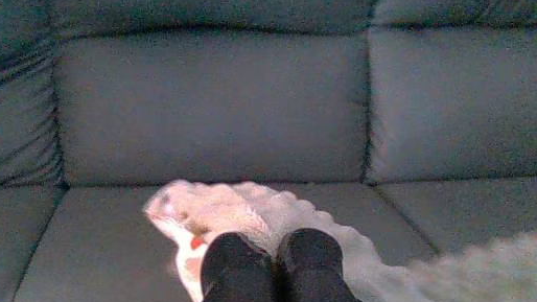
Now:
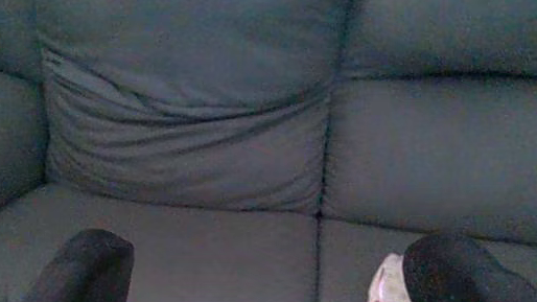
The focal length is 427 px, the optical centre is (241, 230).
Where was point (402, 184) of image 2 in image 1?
[133, 141]
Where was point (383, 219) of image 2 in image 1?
[123, 180]
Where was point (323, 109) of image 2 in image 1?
[43, 71]
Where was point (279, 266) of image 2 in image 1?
out of view
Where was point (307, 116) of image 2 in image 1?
[24, 81]
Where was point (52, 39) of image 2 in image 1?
out of view
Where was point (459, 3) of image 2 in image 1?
out of view
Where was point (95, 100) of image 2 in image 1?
out of view
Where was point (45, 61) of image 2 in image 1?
out of view
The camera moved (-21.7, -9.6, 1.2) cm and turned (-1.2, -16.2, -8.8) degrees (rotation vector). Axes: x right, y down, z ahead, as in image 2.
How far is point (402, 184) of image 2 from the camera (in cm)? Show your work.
In image 1: (133, 141)
Lens distortion: small
Corrected for the turn = (133, 141) rotated by (1.2, 16.2, 8.8) degrees = (270, 128)
Parallax in x = 270 - 402 = -132 px
Pixels from centre = 270 - 241 = 29 px
Depth = (focal length · move right - pixels from centre · move ahead) / parallax = (427 · (-21.7) - 29 · 1.2) / (-132) = (-9265.9 - 34.8) / (-132) = -9300.7 / (-132) = 70.5 cm
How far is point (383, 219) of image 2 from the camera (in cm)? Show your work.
In image 1: (123, 180)
Lens distortion: small
Corrected for the turn = (123, 180) rotated by (1.2, 16.2, 8.8) degrees = (255, 165)
Parallax in x = 255 - 383 = -128 px
Pixels from centre = 255 - 241 = 14 px
Depth = (focal length · move right - pixels from centre · move ahead) / parallax = (427 · (-21.7) - 14 · 1.2) / (-128) = (-9265.9 - 16.8) / (-128) = -9282.7 / (-128) = 72.5 cm
